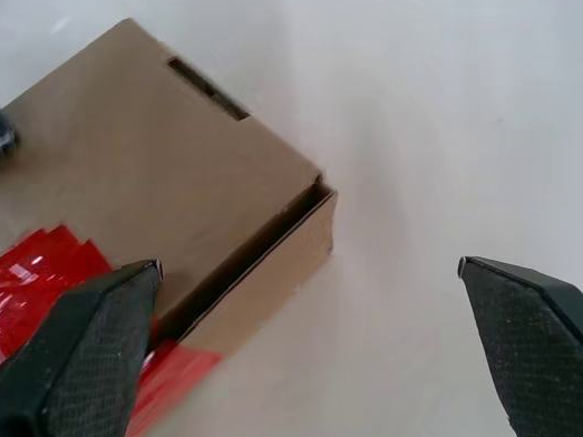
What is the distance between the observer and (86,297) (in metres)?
0.072

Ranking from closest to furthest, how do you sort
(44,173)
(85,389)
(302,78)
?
(85,389)
(44,173)
(302,78)

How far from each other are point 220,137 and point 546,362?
9.2 cm

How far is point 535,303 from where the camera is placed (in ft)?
0.238

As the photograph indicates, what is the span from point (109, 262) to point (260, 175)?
44 millimetres

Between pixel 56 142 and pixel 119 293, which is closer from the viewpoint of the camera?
pixel 119 293

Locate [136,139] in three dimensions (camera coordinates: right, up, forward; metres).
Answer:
(-0.044, 0.022, 0.125)

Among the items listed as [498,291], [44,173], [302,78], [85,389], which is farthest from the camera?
[302,78]

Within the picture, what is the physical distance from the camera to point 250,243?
110 mm

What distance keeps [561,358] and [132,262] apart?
0.092 metres

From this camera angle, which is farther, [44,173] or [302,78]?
[302,78]

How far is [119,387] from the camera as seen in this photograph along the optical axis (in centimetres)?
7.5

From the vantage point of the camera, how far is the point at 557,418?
0.216ft

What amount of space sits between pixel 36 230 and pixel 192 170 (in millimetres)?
44

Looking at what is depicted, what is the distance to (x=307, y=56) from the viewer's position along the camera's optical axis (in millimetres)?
209

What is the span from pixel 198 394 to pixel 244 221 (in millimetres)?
66

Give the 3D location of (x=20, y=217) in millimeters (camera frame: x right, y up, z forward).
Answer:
(-73, 0, 117)

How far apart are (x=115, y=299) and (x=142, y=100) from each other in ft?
0.246

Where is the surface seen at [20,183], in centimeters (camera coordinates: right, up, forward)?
(-7.5, 1.0, 12.2)

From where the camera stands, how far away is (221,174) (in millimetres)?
117

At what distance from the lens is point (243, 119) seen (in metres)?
0.124

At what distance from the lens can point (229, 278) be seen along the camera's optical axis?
0.111 metres

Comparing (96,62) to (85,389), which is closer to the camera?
(85,389)
